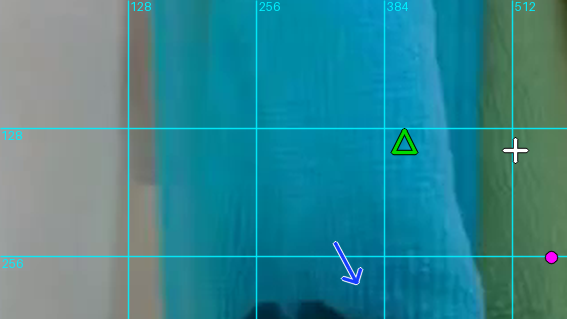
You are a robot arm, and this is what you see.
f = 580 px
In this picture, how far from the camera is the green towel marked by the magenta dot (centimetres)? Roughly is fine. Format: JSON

{"estimate_cm": 13}

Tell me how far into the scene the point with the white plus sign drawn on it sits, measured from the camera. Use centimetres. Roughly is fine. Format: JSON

{"estimate_cm": 14}

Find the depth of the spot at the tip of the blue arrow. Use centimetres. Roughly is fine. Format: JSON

{"estimate_cm": 11}

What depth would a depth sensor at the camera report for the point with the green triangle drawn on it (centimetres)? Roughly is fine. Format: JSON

{"estimate_cm": 12}

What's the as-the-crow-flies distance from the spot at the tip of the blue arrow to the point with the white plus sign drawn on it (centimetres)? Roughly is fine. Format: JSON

{"estimate_cm": 5}

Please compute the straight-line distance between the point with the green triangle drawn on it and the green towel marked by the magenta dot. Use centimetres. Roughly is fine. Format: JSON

{"estimate_cm": 5}

